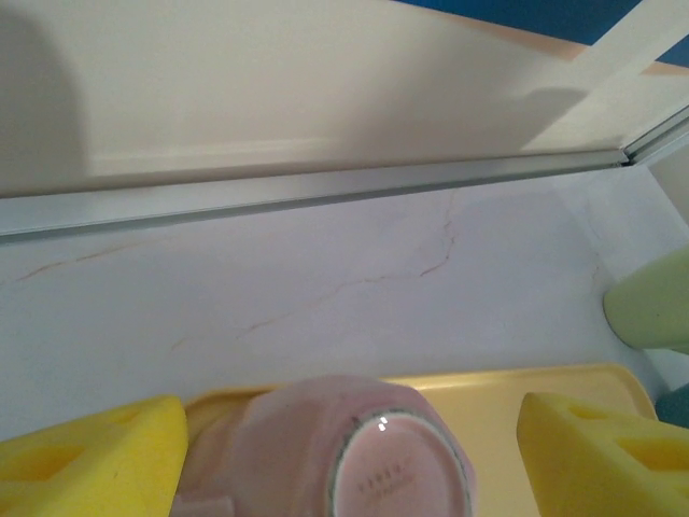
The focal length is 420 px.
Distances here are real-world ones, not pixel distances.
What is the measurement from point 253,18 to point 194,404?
0.579 ft

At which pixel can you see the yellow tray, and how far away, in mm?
(484, 402), 283 mm

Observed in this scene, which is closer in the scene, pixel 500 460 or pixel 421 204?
pixel 500 460

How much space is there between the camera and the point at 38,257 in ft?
0.662

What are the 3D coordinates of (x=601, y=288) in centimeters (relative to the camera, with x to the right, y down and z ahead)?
(25.4, 3.0, 41.7)

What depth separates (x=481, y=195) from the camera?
1.290 ft

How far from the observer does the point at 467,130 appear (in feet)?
1.227

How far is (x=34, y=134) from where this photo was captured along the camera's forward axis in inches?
7.74

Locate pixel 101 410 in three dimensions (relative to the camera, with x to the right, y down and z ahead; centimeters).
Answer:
(-11.0, 6.9, 18.9)

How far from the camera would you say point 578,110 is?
0.435m

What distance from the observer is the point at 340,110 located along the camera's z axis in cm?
27.5

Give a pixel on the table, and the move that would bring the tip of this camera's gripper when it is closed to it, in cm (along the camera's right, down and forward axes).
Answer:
[324,270], offset (-1.5, -2.6, 18.1)

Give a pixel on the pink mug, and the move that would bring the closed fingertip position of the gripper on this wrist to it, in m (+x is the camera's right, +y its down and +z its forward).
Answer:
(324, 453), offset (-0.007, 0.017, 0.018)

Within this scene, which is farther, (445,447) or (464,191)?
(464,191)

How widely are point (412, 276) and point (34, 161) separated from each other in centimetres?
23.6

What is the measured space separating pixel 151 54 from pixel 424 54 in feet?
0.512

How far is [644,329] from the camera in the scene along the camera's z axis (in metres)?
0.371

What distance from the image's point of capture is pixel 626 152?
2.137 ft

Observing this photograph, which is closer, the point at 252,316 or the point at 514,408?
the point at 252,316

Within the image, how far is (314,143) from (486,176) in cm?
20.8
